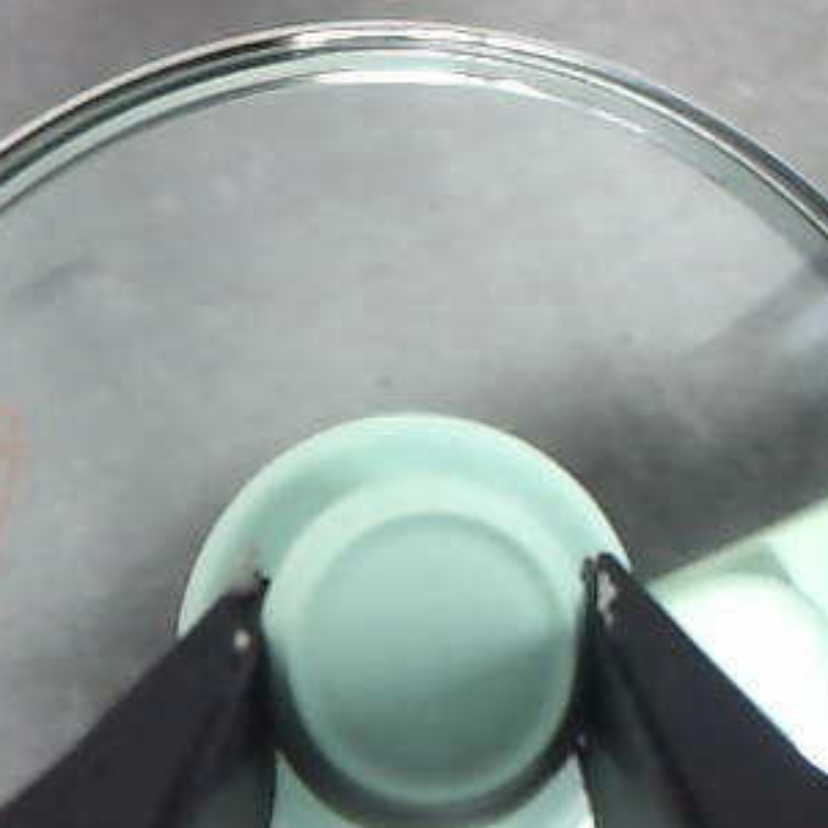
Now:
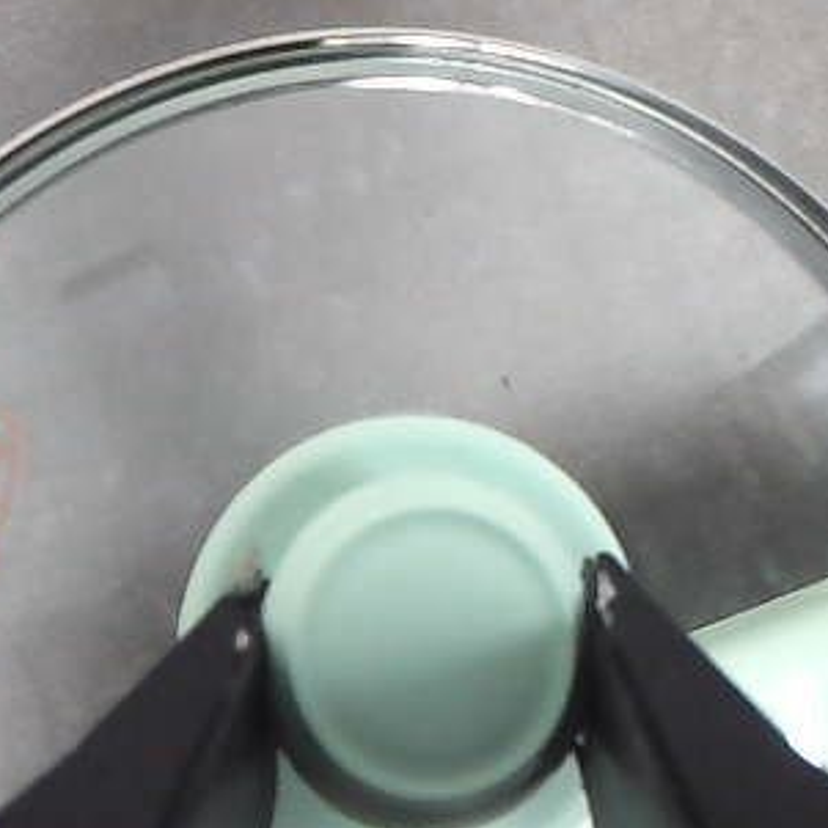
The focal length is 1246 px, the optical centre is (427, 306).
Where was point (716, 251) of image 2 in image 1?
[587, 239]
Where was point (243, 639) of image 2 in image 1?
on the gripper
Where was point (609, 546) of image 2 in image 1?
on the gripper
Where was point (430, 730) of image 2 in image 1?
moved
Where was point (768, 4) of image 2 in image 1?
out of view
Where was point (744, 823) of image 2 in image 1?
on the gripper
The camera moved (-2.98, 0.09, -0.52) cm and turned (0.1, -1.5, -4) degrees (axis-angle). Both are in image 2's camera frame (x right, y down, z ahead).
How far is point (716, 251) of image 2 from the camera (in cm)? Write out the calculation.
Same point in image 1: (587, 239)
Lens distortion: small
Without the rotation = (587, 239) rotated by (-0.1, 1.5, 4) degrees = (624, 253)
Disparity in x = 624 - 716 = -92 px
Pixels from centre = 624 - 427 = 197 px
Depth = (focal length * move right - pixels from centre * move ahead) / disparity = (1246 * (-2.98) - 197 * (-0.52)) / (-92) = (-3713.08 - (-102.44)) / (-92) = -3610.64 / (-92) = 39.2 cm
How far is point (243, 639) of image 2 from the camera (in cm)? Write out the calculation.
Same point in image 1: it moves with the camera, so can't triangulate
Depth ~ 10.4 cm
